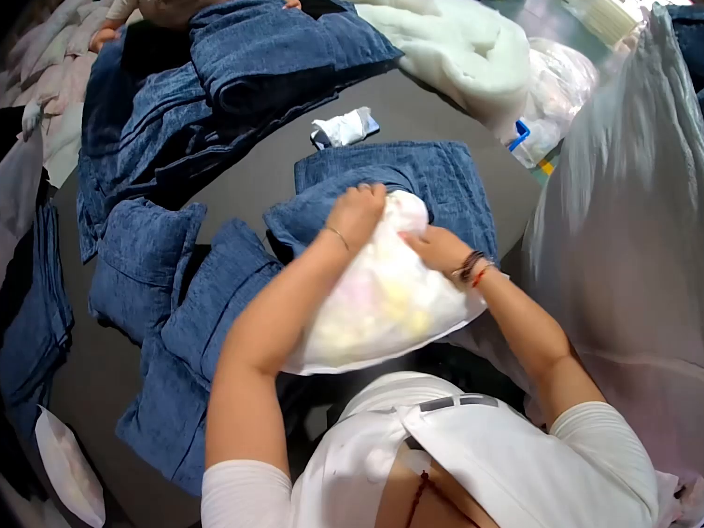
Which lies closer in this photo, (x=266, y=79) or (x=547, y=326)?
(x=547, y=326)

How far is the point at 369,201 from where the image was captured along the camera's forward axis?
0.409 m

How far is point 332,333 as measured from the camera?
383 mm

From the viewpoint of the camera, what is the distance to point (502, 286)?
0.354 m

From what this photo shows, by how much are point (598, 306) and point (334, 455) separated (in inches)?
14.77

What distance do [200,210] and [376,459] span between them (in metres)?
0.501

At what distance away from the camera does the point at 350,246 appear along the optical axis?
39.7cm

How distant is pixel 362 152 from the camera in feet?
2.043

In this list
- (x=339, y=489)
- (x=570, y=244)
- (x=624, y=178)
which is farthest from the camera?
(x=570, y=244)

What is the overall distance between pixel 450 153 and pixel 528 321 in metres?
0.481

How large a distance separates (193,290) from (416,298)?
14.82 inches

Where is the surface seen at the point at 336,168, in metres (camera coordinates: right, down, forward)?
(-0.037, -0.209, 0.610)

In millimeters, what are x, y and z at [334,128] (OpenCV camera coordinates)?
(-48, -325, 638)

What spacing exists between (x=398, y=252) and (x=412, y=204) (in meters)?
0.094

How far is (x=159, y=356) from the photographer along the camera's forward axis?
417 mm

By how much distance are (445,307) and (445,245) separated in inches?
3.60

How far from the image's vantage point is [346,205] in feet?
1.334

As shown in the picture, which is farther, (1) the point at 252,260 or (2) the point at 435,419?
(1) the point at 252,260

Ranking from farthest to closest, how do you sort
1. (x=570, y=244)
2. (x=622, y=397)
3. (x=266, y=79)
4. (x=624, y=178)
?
(x=266, y=79)
(x=570, y=244)
(x=622, y=397)
(x=624, y=178)

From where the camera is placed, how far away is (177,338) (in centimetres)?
41.9

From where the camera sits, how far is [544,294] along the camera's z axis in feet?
1.528

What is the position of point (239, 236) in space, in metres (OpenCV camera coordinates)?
(-0.214, -0.053, 0.516)
